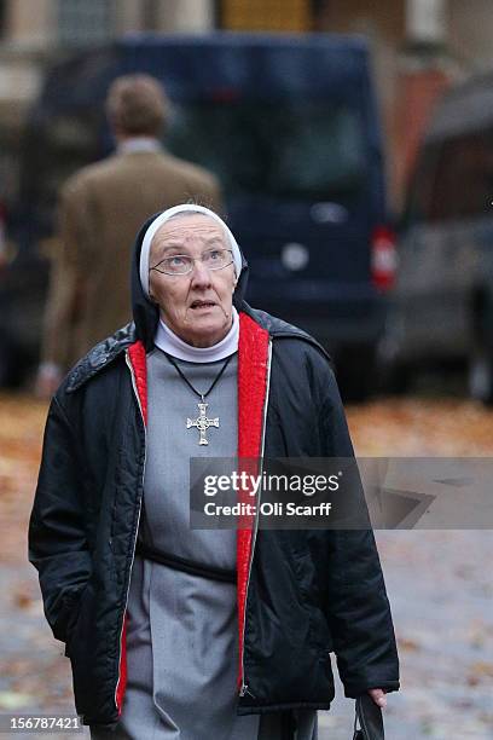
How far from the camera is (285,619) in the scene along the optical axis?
8.43 metres

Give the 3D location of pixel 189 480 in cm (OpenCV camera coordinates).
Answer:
(-10, 20, 855)

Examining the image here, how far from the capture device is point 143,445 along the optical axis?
8502mm

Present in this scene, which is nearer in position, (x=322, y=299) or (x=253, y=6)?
(x=322, y=299)

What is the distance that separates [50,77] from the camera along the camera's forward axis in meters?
34.8

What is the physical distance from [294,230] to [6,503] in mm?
9801

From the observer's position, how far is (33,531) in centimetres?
881

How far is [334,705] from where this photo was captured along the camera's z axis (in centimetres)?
1327

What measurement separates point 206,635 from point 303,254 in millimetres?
24783

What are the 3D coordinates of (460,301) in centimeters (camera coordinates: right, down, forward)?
(155, -49, 3480)

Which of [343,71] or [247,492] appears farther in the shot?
[343,71]

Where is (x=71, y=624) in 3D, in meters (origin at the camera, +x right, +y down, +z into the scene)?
(-0.31, 0.46, 8.66)

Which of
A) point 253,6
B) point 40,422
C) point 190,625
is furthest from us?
point 253,6

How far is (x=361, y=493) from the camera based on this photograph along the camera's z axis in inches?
345

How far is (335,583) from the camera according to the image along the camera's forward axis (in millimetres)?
8594

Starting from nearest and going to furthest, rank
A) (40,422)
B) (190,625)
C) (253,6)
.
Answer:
1. (190,625)
2. (40,422)
3. (253,6)

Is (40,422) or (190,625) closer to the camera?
(190,625)

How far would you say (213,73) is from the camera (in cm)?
3278

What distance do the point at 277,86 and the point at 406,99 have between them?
37.2m

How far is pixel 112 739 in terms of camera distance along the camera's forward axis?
8.60 meters

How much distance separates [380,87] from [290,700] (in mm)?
63200

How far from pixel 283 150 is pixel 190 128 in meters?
0.85

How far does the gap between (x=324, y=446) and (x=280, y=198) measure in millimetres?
24414
